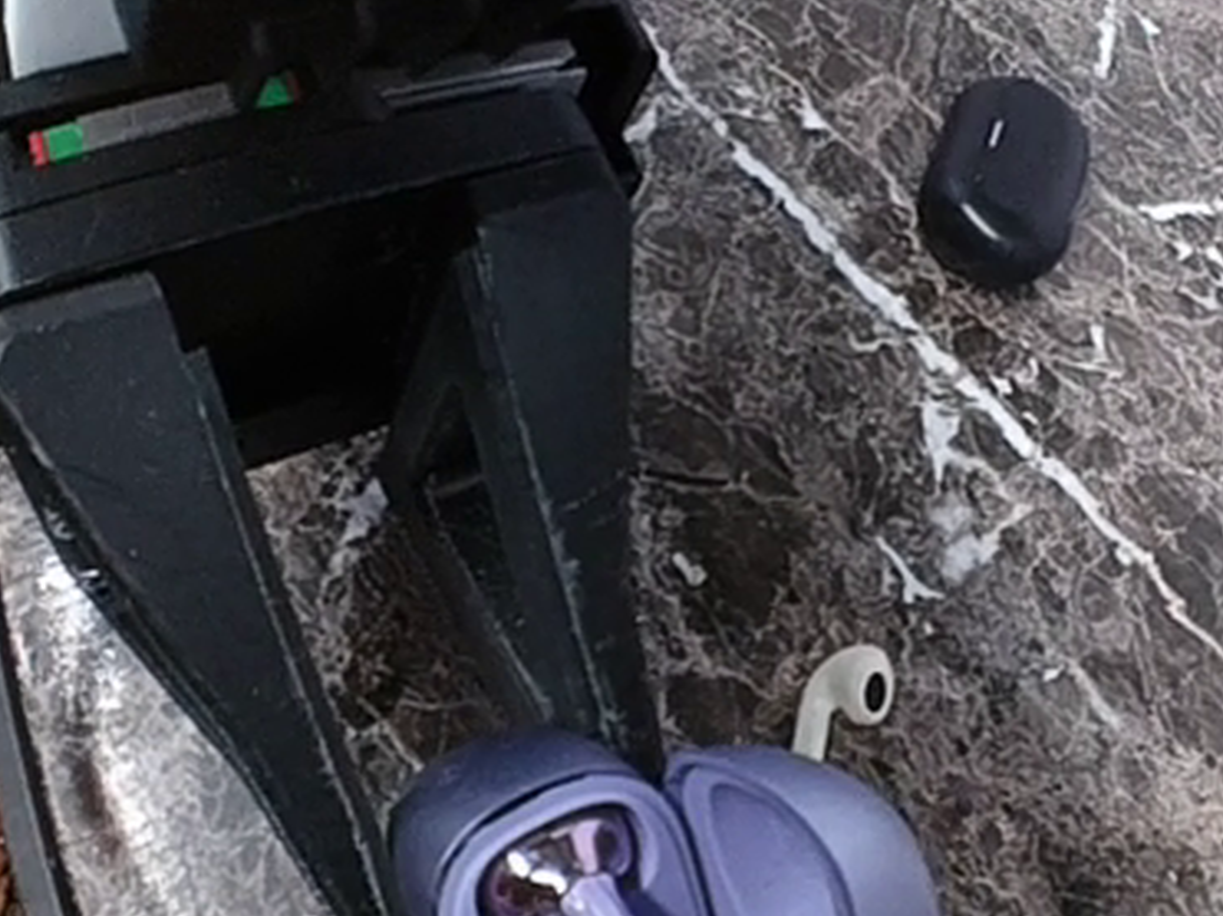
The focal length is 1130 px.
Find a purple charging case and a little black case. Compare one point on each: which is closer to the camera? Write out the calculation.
Purple charging case: at (815, 914), depth ≈ 9.7 cm
Little black case: at (1003, 179), depth ≈ 26.1 cm
Comparison: 9.7 < 26.1
Closer: purple charging case
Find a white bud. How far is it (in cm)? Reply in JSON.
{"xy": [848, 690], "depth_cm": 20.6}
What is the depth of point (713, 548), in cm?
22.9
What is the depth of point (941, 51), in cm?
31.2
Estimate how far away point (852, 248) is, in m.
0.27
